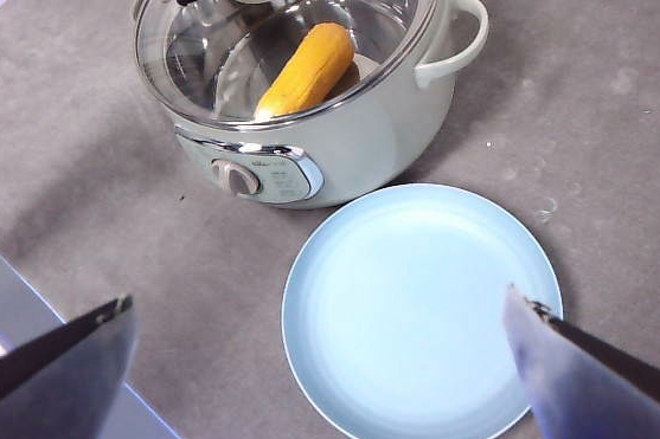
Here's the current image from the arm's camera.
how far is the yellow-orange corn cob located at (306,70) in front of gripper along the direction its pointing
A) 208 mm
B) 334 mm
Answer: B) 334 mm
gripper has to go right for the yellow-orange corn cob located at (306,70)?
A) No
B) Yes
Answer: A) No
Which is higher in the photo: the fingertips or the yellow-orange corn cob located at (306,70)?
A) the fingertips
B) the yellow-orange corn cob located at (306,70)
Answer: B) the yellow-orange corn cob located at (306,70)
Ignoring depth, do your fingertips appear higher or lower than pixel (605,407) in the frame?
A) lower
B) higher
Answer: B) higher
